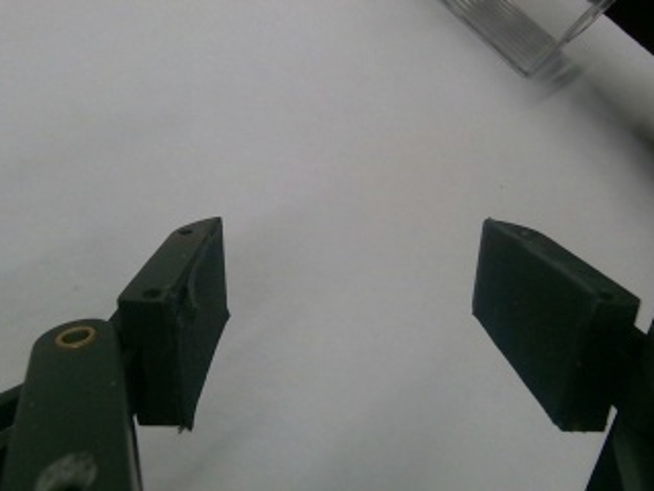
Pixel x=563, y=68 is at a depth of 38.4 centimeters.
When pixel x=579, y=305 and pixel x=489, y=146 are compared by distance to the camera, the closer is pixel x=579, y=305.
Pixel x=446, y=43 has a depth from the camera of 32.7 centimeters.
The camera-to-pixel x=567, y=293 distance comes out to 7.8 centimeters.
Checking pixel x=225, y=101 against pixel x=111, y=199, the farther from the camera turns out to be pixel x=225, y=101.
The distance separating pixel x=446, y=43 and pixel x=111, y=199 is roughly 26.7 centimeters.
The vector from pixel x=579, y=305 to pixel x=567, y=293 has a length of 0.3 centimeters.
